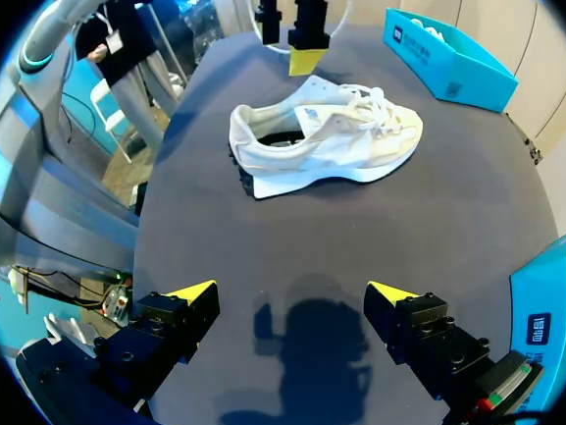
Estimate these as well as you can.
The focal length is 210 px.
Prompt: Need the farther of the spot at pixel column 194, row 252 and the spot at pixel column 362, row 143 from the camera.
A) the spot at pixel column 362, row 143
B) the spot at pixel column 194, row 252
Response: B

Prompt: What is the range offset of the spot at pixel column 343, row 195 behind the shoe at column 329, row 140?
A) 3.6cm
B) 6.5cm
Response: B

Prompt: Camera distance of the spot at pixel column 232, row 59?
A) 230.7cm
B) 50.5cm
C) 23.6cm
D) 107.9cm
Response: B

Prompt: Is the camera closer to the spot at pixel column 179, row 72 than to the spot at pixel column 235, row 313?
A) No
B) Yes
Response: A

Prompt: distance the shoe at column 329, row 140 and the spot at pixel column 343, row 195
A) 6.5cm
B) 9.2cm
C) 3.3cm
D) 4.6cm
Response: B

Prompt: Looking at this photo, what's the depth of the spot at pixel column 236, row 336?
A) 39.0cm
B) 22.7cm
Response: B

